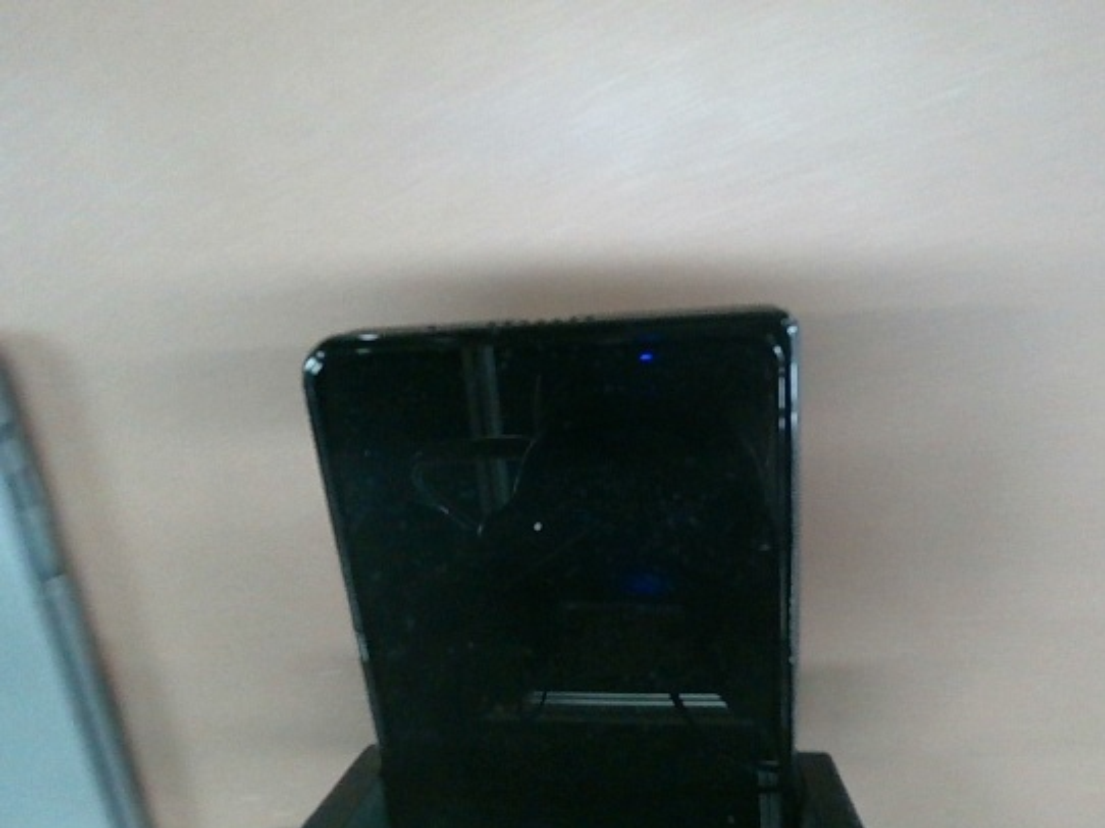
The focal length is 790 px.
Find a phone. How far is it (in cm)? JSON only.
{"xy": [559, 498], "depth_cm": 11.0}
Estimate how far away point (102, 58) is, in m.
0.14
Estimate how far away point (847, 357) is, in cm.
15.5
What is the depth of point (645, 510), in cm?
11.0
